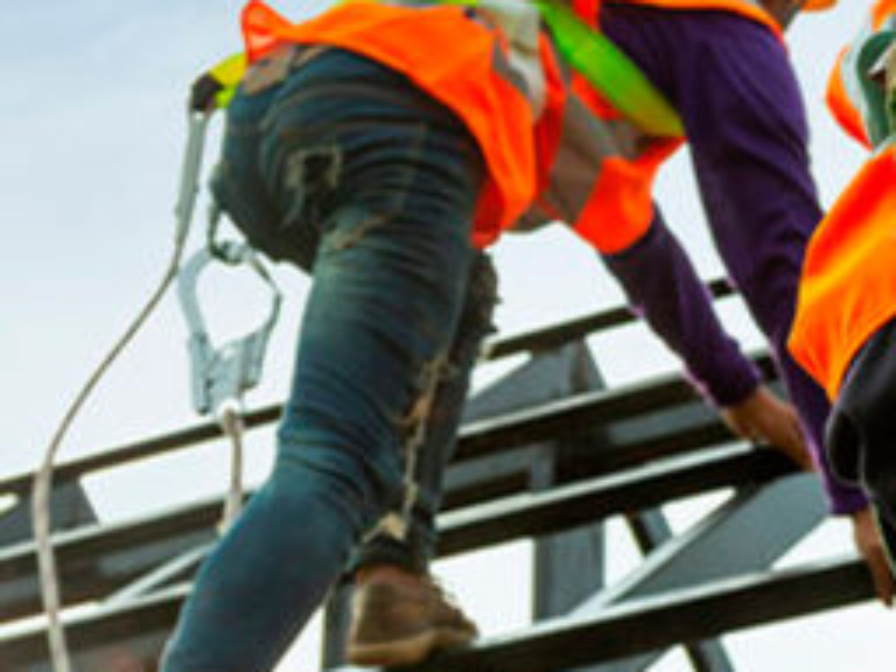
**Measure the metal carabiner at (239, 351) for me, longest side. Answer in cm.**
22.9 cm

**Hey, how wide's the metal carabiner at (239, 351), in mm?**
104 mm

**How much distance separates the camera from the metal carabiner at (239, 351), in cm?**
389.0 cm

